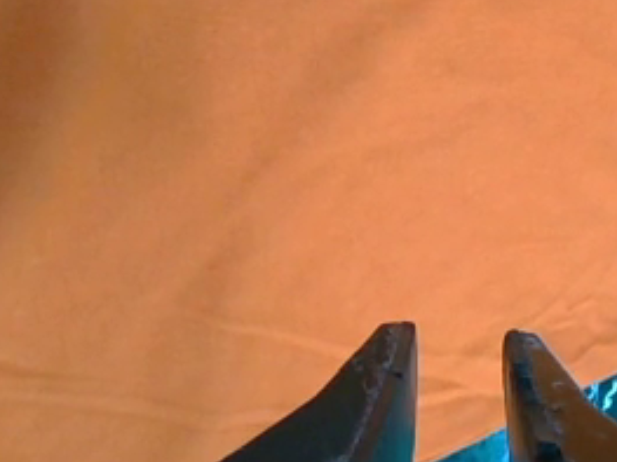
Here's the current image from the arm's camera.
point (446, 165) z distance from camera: 23.9 cm.
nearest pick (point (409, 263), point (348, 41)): Point (348, 41).
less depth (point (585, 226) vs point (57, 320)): Point (57, 320).
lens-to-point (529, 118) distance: 24.6 cm.
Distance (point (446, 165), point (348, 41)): 4.9 cm.
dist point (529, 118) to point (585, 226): 5.2 cm.
